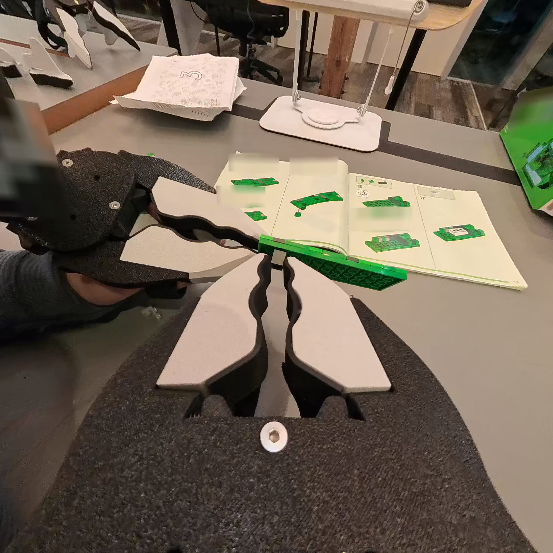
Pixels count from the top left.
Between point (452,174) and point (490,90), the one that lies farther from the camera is point (490,90).
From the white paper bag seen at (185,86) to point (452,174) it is 48.1 centimeters.
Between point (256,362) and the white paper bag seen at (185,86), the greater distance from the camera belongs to the white paper bag seen at (185,86).
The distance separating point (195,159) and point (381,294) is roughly 33.7 centimeters.
